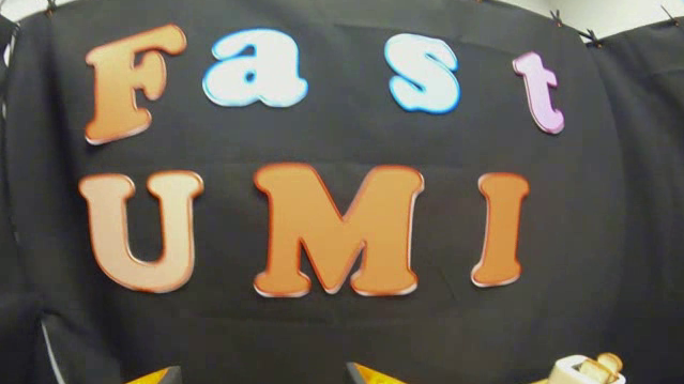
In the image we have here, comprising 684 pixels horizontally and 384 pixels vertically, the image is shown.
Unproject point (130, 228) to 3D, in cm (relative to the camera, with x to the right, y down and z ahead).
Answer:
(-45.0, 8.2, 62.6)

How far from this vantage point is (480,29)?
0.823m

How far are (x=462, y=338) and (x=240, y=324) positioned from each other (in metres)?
0.555

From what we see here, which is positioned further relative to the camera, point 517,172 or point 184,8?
point 517,172

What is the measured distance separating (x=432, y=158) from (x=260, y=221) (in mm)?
412

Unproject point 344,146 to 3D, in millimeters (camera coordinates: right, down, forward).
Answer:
(7, -110, 719)

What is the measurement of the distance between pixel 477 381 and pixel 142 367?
907mm

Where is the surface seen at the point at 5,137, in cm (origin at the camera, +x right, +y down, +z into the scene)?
(-83.7, -20.0, 55.2)

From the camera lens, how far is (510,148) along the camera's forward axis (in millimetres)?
810

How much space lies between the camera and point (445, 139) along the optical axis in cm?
76.8

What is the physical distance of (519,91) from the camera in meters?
0.834

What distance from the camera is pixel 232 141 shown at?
26.58 inches

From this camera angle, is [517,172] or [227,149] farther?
[517,172]

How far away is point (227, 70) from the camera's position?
0.684 meters

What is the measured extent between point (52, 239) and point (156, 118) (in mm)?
435

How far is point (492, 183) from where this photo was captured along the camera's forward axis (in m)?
0.788

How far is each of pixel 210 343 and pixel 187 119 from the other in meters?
0.571

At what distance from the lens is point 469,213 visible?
2.539ft

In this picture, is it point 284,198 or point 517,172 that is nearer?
point 284,198

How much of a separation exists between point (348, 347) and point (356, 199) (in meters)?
0.377

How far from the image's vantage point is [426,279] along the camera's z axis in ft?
2.448
